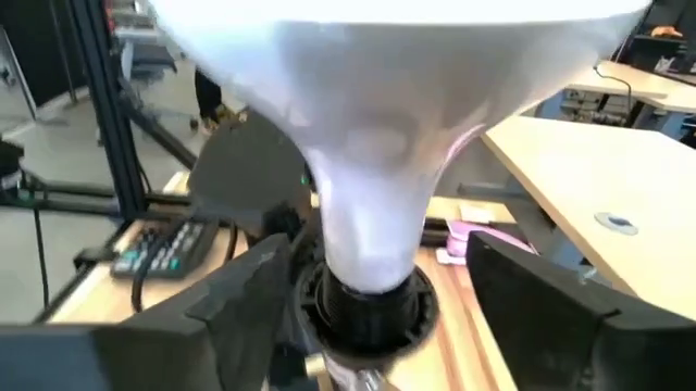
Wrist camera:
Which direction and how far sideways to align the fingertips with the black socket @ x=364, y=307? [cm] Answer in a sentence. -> The off-center distance of the black socket @ x=364, y=307 from the gripper centerline is 0.3 centimeters left.
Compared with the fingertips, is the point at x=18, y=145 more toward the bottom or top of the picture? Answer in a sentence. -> The point at x=18, y=145 is closer to the top edge than the fingertips.
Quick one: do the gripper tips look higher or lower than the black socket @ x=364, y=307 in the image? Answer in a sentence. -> The gripper tips are higher in the image.
